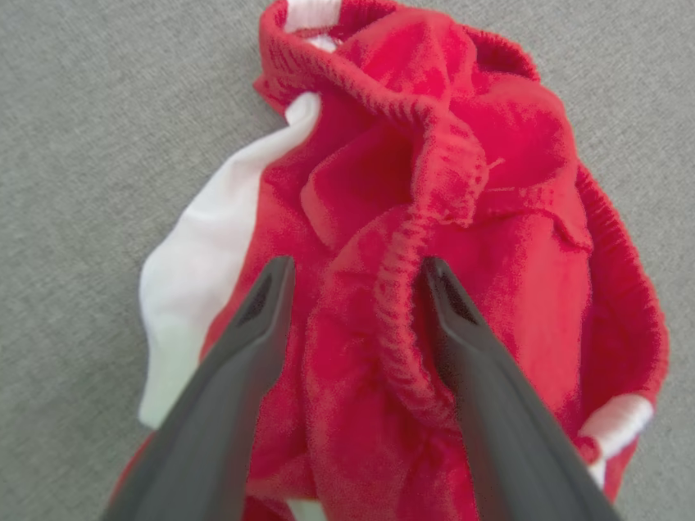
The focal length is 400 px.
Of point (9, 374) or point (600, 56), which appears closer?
point (9, 374)

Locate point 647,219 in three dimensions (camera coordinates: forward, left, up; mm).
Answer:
(173, -137, 18)

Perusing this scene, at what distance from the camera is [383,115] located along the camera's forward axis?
0.10 meters

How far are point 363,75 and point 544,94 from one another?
57 millimetres

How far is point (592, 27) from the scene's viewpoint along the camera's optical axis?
0.570ft

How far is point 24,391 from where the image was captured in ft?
0.41

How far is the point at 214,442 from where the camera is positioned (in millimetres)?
65

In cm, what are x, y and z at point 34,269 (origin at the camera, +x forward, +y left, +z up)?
(12.7, 9.7, -0.3)

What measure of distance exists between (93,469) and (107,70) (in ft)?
0.42

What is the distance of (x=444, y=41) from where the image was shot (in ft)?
0.38

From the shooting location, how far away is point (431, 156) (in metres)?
0.09

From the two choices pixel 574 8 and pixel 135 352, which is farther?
pixel 574 8

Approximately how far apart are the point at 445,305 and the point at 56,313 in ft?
0.39

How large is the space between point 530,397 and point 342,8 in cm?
12.6

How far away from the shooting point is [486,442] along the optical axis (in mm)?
66

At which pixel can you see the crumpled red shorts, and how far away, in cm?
(526,286), 10.1 cm

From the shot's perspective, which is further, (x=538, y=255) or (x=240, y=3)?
(x=240, y=3)

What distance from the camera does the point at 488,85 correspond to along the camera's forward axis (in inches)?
4.80
